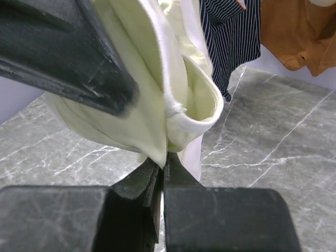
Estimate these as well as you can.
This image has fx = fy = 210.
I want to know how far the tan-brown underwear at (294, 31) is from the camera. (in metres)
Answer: around 0.503 metres
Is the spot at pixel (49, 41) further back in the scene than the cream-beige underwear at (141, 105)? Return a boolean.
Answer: false
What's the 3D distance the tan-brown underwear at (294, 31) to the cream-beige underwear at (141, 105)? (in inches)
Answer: around 21.6 inches
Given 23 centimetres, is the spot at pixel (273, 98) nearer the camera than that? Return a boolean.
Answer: false
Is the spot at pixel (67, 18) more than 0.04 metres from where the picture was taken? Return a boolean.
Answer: true
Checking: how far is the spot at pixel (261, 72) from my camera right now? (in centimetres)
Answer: around 62.8 centimetres
